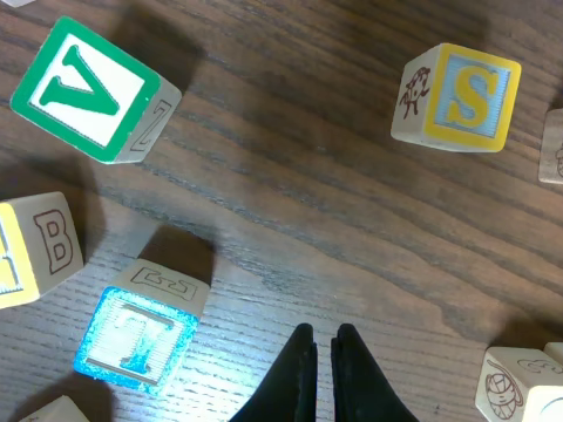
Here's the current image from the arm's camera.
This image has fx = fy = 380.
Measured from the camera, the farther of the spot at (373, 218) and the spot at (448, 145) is the spot at (373, 218).
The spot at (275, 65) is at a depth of 141 millimetres.
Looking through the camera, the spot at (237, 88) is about 142 millimetres away.
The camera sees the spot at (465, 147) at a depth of 123 millimetres.
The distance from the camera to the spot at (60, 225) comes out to 136 millimetres.
